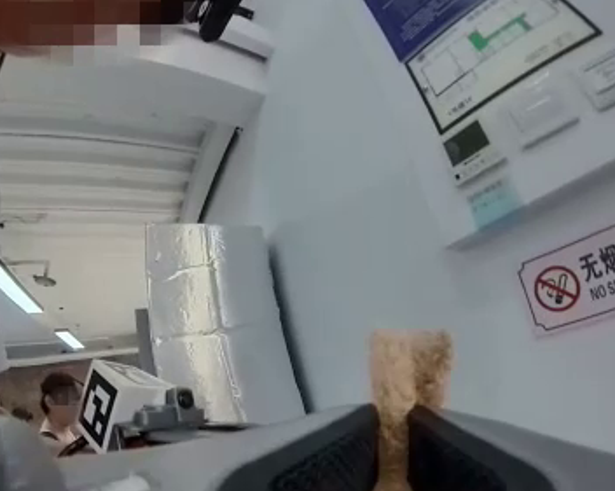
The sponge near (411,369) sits 9.9 cm from the camera.
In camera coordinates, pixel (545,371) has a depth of 24.4 cm.
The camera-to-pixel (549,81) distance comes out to 23.3 cm.
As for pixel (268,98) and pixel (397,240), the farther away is pixel (268,98).
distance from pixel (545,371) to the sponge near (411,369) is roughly 34.3 cm
